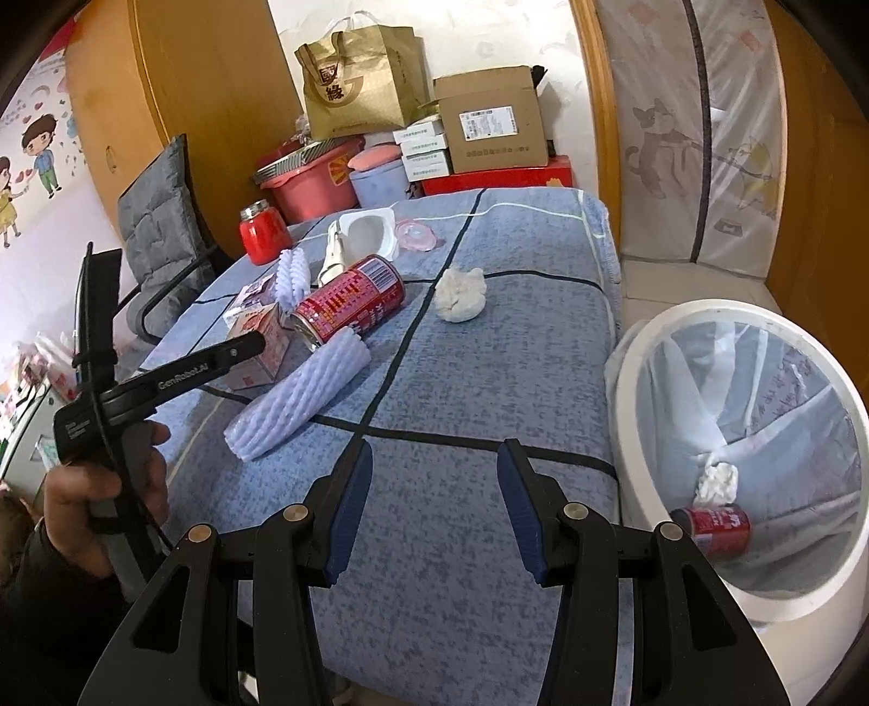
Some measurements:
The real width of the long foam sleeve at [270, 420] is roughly 3 centimeters.
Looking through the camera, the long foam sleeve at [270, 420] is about 19 centimeters away.
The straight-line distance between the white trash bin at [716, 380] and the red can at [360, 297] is 32 centimeters.
